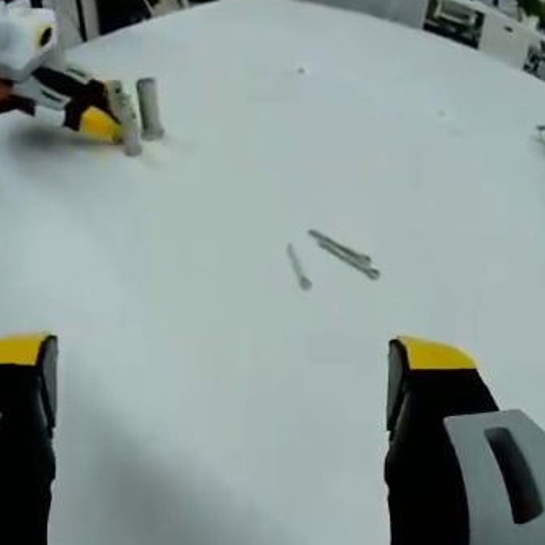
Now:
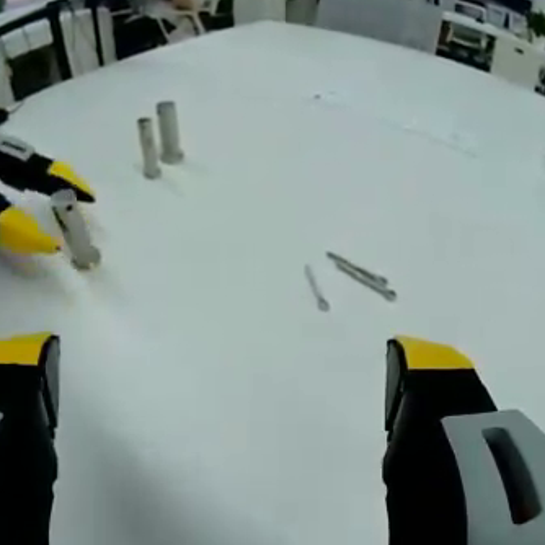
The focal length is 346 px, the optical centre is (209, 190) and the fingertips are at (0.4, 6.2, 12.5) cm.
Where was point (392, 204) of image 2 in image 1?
[376, 181]
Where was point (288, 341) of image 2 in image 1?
[270, 322]
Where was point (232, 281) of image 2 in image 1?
[214, 261]
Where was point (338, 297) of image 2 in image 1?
[320, 276]
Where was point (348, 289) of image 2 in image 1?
[330, 267]
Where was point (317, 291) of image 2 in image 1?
[299, 270]
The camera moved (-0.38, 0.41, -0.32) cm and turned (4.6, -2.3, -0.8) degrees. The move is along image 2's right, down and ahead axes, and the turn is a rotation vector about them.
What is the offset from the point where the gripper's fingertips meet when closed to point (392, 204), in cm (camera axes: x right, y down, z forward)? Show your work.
Match in image 1: (376, 181)
Lens distortion: too large to triangulate
Depth by eye ≈ 29.1 cm
Right of the camera ≈ 17.1 cm
Down from the camera ≈ 1.4 cm
From the fingertips = (right, down, depth) - fingertips = (17.1, 1.4, 29.1) - (0.4, 6.2, 12.5) = (16.7, -4.8, 16.6) cm
Would closing now pinch that exact spot? no
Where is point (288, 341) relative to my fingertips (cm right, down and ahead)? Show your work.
Match in image 1: (270, 322)
Lens distortion: too large to triangulate
Depth by eye ≈ 19.5 cm
Right of the camera ≈ 4.8 cm
Down from the camera ≈ 9.4 cm
From the fingertips = (right, down, depth) - fingertips = (4.8, 9.4, 19.5) - (0.4, 6.2, 12.5) = (4.4, 3.2, 7.0) cm
Would closing now pinch that exact spot? no
